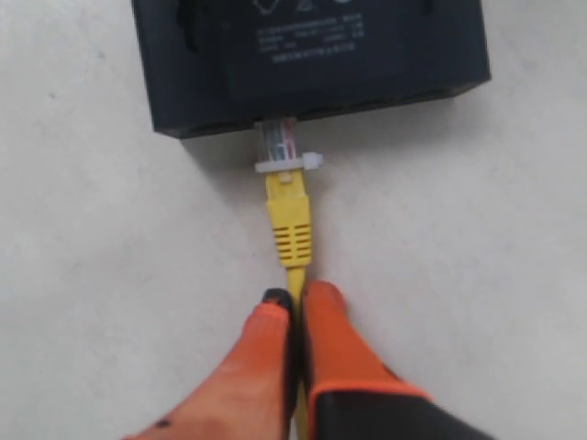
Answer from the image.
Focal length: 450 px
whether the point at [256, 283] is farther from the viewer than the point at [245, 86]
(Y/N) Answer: Y
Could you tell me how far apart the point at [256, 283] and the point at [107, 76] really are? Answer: Around 7.7 cm
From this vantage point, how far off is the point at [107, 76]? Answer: Around 13.6 cm
